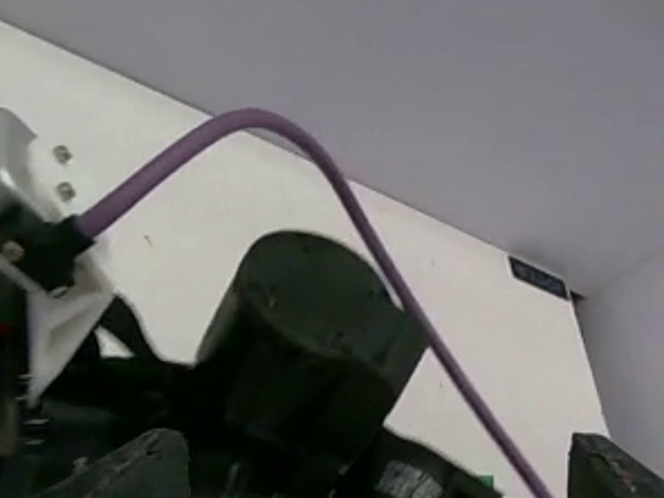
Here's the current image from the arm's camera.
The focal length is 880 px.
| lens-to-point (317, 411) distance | 0.298 m |
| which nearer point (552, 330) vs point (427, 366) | point (427, 366) |
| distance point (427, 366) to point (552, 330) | 0.251 m |
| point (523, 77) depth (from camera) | 0.843 m |
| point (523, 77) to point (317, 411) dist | 0.615 m |
